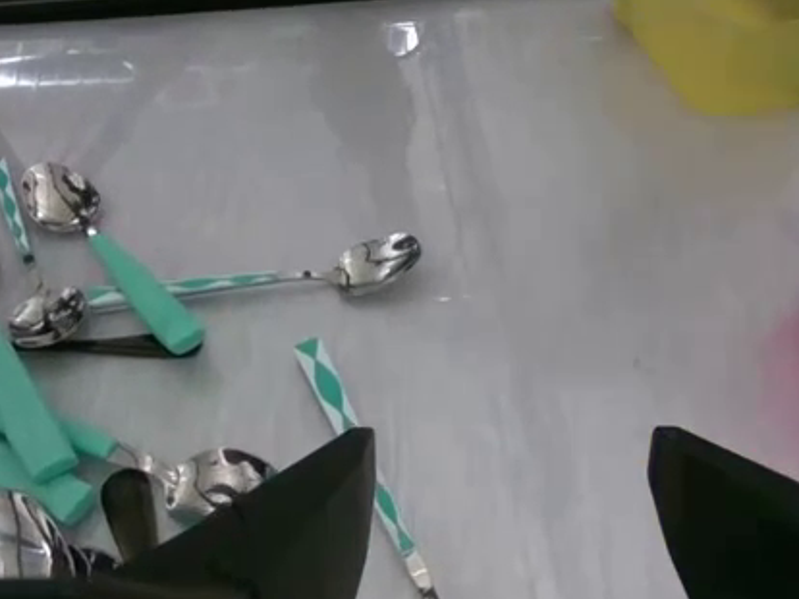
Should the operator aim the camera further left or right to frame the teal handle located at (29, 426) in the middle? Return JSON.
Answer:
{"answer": "left"}
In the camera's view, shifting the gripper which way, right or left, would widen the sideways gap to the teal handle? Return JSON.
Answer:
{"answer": "right"}
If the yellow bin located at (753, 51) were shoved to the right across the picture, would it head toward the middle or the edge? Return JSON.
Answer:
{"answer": "the edge"}
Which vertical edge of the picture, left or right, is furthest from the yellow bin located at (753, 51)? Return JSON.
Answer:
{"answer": "left"}
